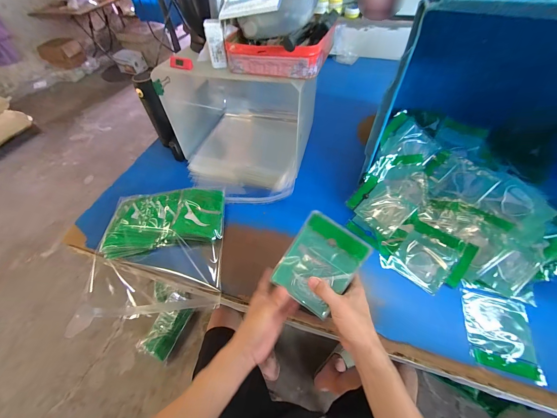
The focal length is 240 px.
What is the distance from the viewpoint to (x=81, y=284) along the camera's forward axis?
1.313 meters

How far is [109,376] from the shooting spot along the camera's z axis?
107.5 cm

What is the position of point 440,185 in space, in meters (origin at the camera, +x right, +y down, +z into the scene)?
(0.384, -0.056, 0.568)

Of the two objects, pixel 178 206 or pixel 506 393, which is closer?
pixel 506 393

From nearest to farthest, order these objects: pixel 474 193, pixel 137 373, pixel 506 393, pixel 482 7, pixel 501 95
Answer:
1. pixel 482 7
2. pixel 506 393
3. pixel 474 193
4. pixel 501 95
5. pixel 137 373

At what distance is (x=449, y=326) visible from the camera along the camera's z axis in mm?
453

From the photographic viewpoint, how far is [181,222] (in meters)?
0.585

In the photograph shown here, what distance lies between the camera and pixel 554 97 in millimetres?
603

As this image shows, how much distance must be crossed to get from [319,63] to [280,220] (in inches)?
14.16

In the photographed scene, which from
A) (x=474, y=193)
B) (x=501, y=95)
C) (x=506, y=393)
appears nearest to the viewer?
(x=506, y=393)

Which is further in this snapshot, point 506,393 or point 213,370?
point 506,393

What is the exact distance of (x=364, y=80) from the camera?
1.021m

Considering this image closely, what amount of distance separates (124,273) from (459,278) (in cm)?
75.9

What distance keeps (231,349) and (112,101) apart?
2621 millimetres

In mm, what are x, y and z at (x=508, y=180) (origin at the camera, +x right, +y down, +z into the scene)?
(499, -62, 519)

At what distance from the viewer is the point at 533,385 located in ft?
1.280

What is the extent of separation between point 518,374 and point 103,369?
1.474 metres

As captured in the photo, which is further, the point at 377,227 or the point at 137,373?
the point at 137,373

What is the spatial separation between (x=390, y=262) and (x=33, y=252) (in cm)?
204.3

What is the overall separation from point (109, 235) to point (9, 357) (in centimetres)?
122.5

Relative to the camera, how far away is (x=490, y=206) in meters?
0.512

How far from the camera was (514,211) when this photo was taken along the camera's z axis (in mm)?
497

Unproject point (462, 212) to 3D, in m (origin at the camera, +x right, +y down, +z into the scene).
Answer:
(0.407, 0.009, 0.529)
